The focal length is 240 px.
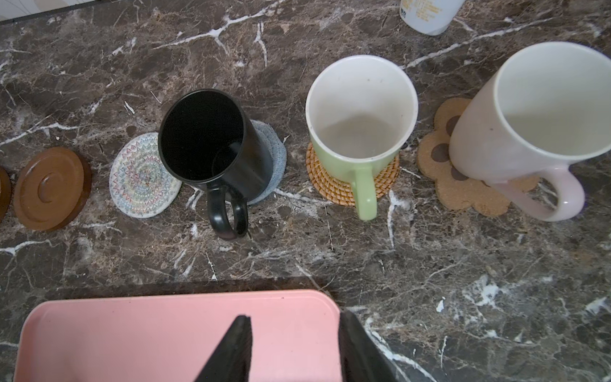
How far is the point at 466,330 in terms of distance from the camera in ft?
0.810

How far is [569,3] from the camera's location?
11.89 inches

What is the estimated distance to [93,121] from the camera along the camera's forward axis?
34.2 centimetres

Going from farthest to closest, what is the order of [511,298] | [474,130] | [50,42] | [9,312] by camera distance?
[50,42], [9,312], [511,298], [474,130]

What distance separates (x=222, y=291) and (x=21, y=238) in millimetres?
301

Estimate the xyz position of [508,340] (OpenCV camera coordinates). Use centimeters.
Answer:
(19.2, 13.2, 24.2)

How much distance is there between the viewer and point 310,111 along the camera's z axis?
0.193 metres

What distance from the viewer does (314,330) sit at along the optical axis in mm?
256

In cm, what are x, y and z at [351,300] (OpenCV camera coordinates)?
(4.8, 10.8, 26.2)

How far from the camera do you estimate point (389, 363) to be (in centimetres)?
24.8

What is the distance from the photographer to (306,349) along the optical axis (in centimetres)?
25.4

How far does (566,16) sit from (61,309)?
68.8cm

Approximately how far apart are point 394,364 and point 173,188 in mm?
307

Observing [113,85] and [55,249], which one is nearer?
[55,249]

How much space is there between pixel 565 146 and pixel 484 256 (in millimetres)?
114

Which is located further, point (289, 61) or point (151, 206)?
point (289, 61)

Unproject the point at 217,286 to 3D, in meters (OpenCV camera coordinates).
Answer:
(-0.103, 0.103, 0.279)

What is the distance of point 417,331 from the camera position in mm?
251

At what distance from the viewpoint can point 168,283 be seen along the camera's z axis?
0.934 feet

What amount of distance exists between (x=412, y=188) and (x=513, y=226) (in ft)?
0.339

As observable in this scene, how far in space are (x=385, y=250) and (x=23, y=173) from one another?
0.494m

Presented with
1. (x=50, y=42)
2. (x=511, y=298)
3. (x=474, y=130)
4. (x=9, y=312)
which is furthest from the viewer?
(x=50, y=42)

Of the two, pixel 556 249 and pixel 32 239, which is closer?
pixel 556 249
